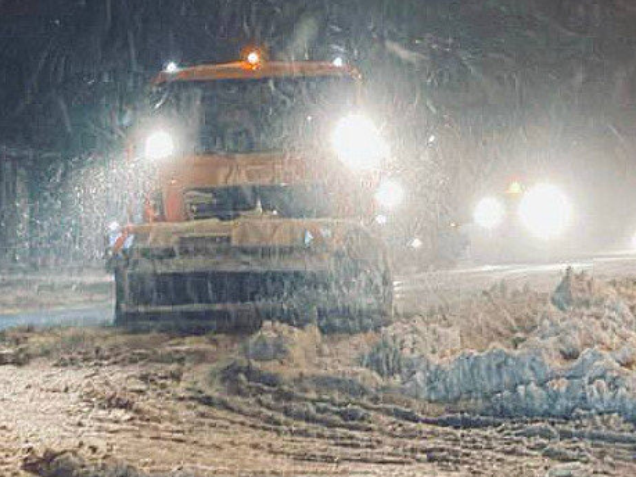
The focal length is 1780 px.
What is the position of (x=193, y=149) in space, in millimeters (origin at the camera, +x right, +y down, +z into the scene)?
(-1349, -969, 19297)

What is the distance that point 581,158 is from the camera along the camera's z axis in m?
48.7

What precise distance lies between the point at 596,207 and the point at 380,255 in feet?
93.8

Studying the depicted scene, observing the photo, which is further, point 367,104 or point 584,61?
point 584,61

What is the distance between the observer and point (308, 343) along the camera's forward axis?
47.4 ft

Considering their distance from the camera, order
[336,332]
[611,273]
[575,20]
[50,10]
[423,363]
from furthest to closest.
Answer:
[575,20] → [50,10] → [611,273] → [336,332] → [423,363]

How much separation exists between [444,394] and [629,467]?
294 cm

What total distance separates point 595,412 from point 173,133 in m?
8.81

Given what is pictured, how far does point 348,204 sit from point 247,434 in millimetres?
8122

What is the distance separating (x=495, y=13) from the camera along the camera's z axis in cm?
4045

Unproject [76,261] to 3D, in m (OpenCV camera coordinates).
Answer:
(-4.71, 0.46, 34.68)

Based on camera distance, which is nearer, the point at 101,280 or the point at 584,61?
the point at 101,280

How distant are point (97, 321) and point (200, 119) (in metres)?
2.50

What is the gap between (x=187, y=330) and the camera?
17.7 metres

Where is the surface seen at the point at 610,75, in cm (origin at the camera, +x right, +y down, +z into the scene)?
(759, -427, 4754)

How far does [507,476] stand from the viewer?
935 cm

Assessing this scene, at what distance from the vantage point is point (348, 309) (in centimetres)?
1768

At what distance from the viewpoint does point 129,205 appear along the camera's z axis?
1920 cm

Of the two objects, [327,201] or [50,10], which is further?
[50,10]

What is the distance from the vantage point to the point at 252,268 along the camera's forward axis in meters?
17.5

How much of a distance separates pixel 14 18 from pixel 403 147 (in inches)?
521

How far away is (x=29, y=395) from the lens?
1288cm

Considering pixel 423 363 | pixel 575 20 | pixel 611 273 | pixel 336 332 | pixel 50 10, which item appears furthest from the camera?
pixel 575 20
